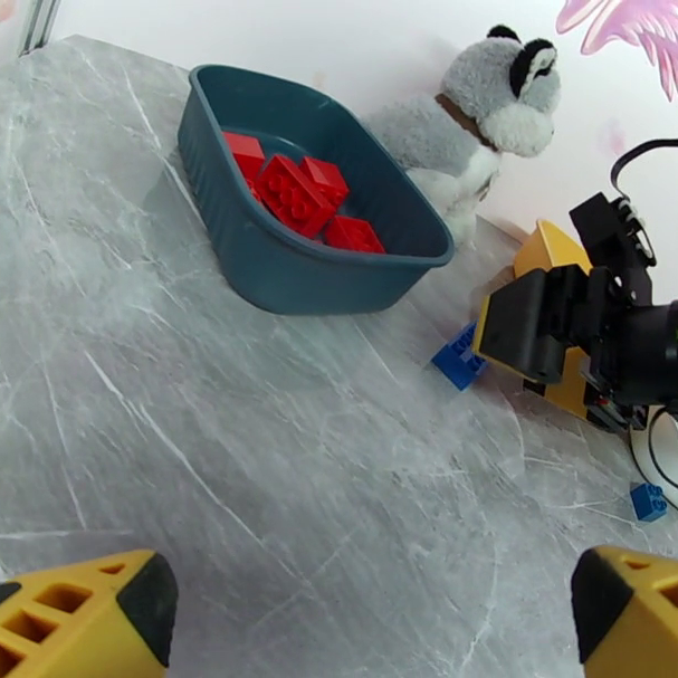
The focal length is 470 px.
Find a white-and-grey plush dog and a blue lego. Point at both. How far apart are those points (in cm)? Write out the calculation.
White-and-grey plush dog: at (494, 107), depth ≈ 33.8 cm
Blue lego: at (456, 359), depth ≈ 32.6 cm
Offset in the image plane ≈ 20.8 cm
Depth offset = 33.8 - 32.6 = 1.2 cm
Straight-line distance = √(offset in the image plane² + depth offset²) = √(20.8² + 1.2²) = 20.8 cm
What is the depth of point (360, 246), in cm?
33.8
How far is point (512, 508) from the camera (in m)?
0.29
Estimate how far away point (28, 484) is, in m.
0.14
